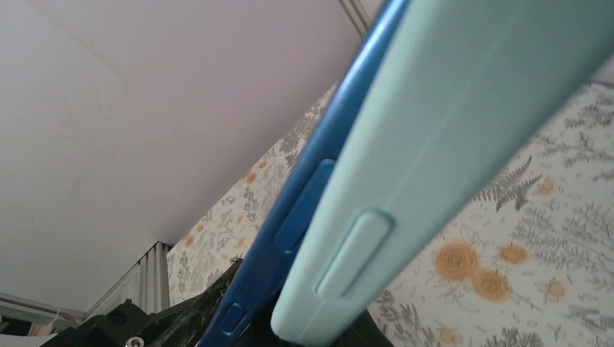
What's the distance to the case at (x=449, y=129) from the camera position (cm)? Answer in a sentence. The z-distance from the camera to the case at (x=449, y=129) is 3.7 centimetres.
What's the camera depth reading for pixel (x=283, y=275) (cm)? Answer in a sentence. The distance from the camera to pixel (x=283, y=275) is 6.9 centimetres.
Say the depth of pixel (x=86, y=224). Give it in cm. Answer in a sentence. The camera is separated from pixel (x=86, y=224) by 69.4 centimetres.
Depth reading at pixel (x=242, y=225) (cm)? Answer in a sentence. The distance between the lens and pixel (x=242, y=225) is 61.4 centimetres.
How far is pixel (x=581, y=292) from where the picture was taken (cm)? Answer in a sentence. The range from the camera to pixel (x=581, y=292) is 26.6 centimetres.
